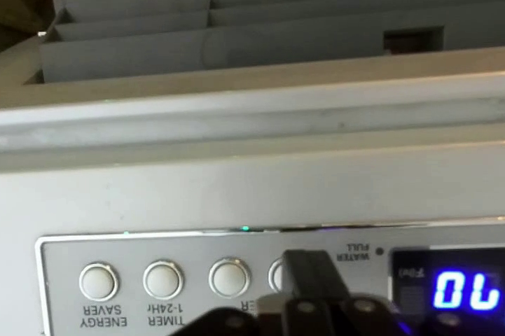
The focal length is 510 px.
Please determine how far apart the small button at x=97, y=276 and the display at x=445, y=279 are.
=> It's about 5.1 in.
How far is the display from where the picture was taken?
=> Estimated at 7.3 in.
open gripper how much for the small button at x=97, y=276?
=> My estimate is 0.6 in.
